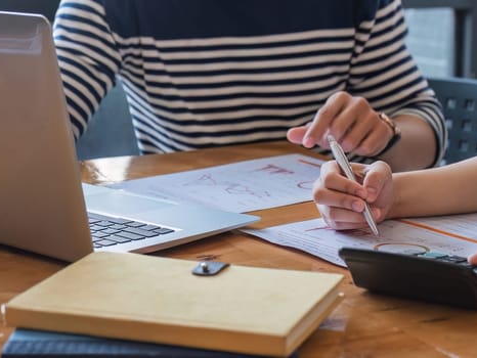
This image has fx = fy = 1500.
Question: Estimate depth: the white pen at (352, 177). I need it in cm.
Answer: approximately 150.4 centimeters

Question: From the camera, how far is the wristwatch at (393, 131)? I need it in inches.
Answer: approximately 70.7 inches

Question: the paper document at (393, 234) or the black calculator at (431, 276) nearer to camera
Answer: the black calculator

